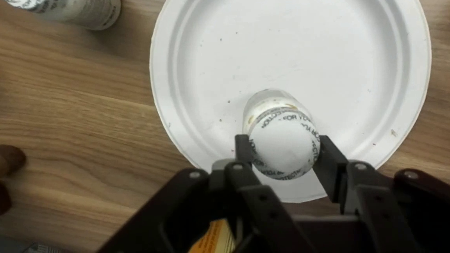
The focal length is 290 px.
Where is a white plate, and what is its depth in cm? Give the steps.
Pixel: (316, 34)
Edges: (150, 71), (429, 71)
Span in pixels = 429 - 150 = 279 px
Actual span ≈ 21.9 cm
Depth = focal length × actual span / span in pixels = 290 × 21.9 / 279 = 22.8 cm
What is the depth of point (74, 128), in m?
0.280
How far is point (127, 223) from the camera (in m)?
0.091
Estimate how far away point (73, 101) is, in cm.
27.5
